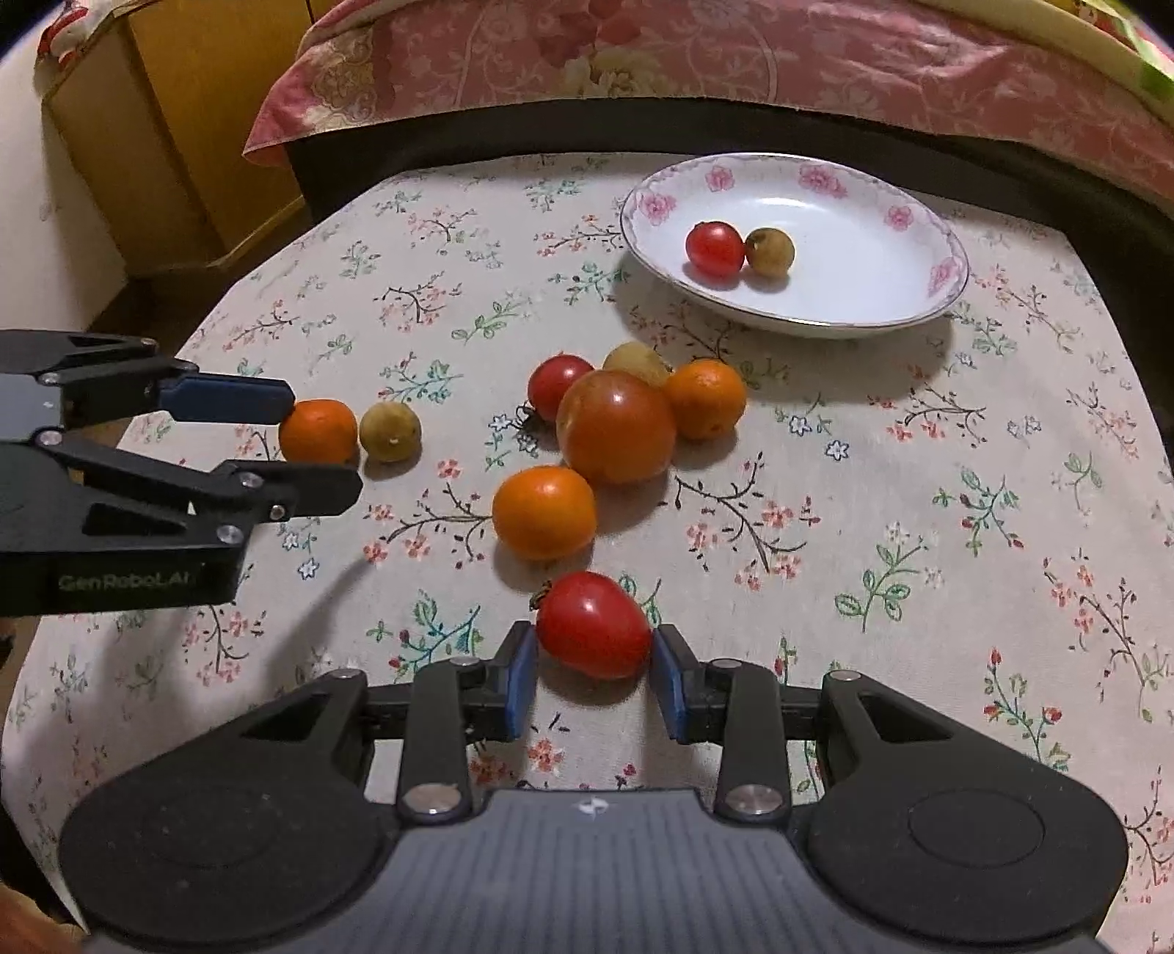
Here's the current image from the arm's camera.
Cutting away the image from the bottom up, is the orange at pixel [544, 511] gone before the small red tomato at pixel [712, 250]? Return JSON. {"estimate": "yes"}
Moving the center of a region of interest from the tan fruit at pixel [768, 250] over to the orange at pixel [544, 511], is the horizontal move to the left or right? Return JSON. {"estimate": "left"}
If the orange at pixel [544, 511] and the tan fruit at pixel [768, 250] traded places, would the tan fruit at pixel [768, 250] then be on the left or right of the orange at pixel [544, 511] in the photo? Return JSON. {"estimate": "left"}
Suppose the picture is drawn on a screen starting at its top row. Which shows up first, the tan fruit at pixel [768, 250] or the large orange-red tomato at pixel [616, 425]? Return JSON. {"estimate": "the tan fruit"}
